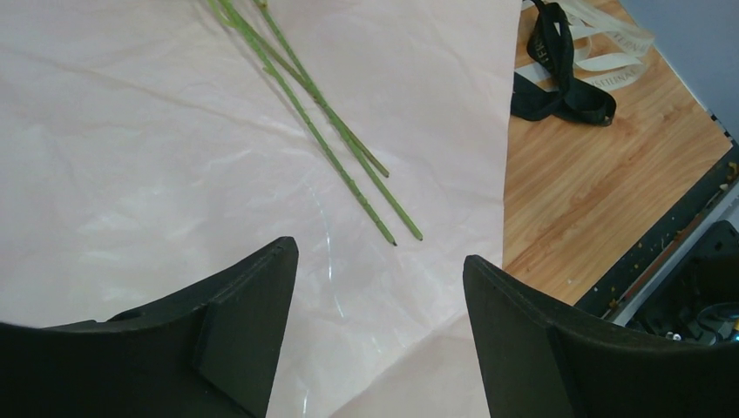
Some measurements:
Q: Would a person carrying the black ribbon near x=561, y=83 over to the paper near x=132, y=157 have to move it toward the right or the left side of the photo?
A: Left.
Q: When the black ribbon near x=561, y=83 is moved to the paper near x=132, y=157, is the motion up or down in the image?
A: Down.
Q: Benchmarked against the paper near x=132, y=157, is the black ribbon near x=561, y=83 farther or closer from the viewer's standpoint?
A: Farther.
